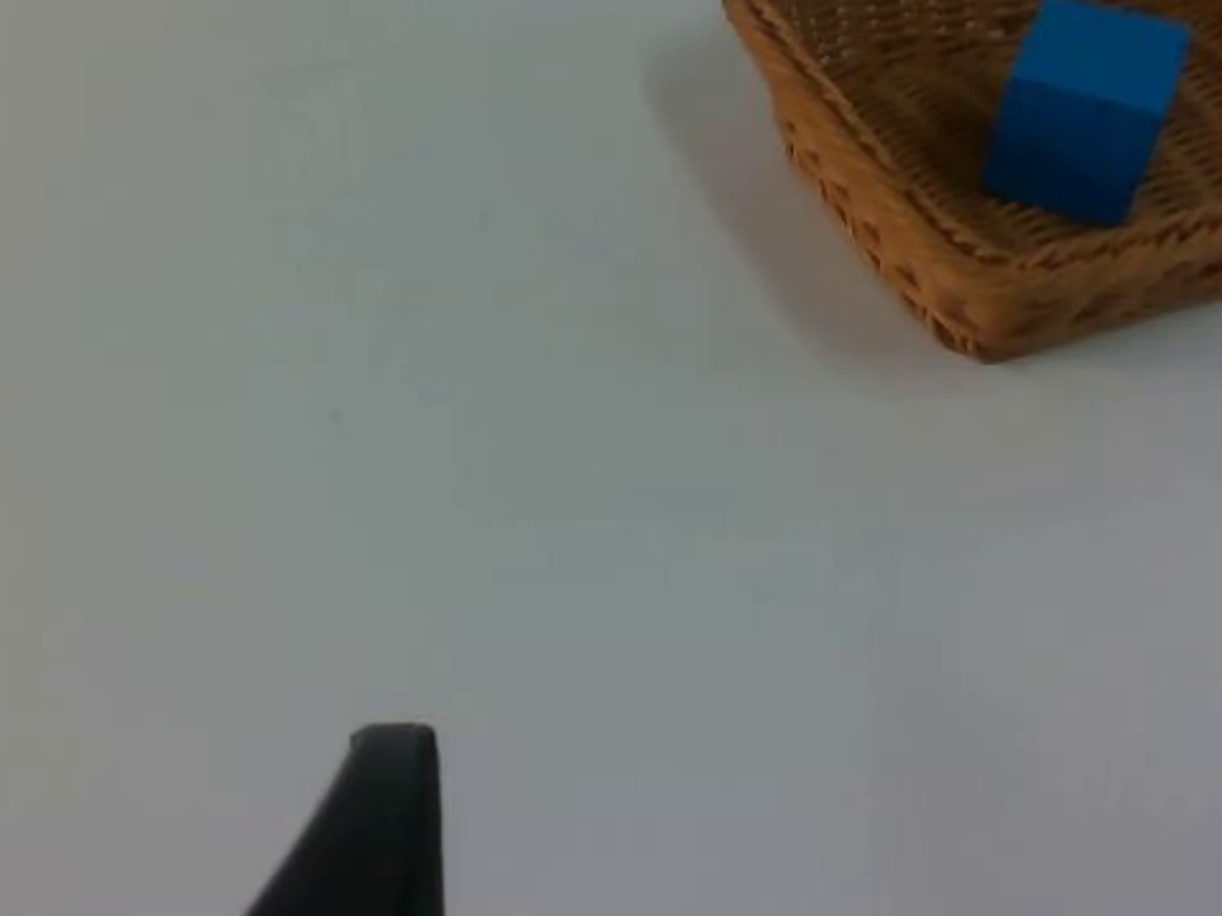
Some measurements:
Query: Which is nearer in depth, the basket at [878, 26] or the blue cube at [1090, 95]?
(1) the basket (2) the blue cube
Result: 2
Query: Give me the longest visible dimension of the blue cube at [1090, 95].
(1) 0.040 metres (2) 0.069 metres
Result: 2
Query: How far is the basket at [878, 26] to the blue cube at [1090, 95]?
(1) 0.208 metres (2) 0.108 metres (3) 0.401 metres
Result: 2
